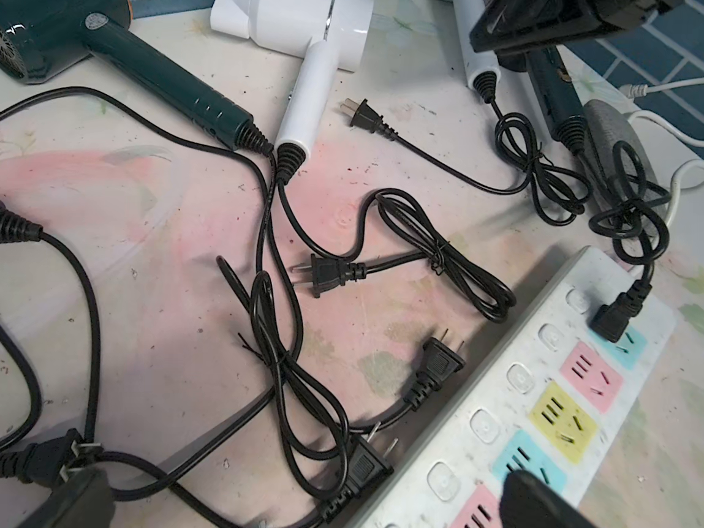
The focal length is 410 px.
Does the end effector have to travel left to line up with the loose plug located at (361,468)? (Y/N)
N
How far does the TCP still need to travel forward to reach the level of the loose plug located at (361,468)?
8.9 centimetres
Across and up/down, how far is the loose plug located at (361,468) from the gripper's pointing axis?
3.1 centimetres right, 12.5 centimetres down
